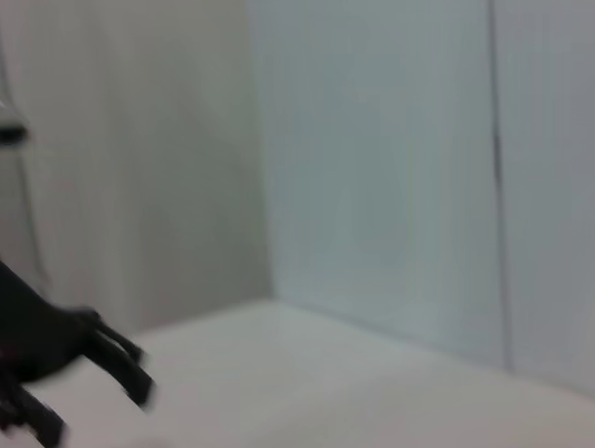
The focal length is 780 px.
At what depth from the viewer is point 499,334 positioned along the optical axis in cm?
72.6

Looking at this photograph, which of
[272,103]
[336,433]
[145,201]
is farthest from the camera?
[145,201]

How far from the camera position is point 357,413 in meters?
0.629

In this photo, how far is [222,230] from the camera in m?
1.326

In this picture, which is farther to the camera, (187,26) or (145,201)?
(145,201)

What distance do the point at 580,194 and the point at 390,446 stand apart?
25.5 centimetres

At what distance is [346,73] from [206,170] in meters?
0.551

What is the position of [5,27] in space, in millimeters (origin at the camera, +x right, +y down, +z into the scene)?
(-620, -418, 1706)

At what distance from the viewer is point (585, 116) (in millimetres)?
618

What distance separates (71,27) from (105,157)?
0.835 feet

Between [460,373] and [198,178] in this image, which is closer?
[460,373]

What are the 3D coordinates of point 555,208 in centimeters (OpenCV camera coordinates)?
(21.8, -1.3, 65.7)

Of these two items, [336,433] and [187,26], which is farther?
[187,26]

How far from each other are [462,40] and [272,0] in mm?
290

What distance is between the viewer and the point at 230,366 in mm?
744

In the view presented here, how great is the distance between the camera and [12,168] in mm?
1836

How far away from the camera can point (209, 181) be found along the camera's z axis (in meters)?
1.334

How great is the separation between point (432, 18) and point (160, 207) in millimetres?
842

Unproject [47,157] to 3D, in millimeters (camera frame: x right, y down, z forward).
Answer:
(-546, -145, 1748)

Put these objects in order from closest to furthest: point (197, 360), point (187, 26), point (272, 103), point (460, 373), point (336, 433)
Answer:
point (336, 433) → point (460, 373) → point (197, 360) → point (272, 103) → point (187, 26)

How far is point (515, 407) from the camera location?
61.3 centimetres

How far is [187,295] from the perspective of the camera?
1442 mm

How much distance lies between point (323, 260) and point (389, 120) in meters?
0.210
